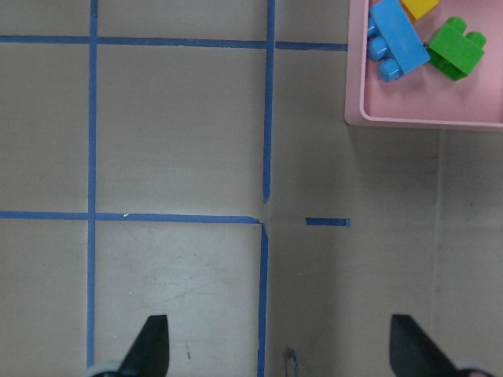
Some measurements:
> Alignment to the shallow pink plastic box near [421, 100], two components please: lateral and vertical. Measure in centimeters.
right 21 cm, up 14 cm
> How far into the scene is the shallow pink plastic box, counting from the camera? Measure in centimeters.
50 cm
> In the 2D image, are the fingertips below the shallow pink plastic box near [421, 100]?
yes
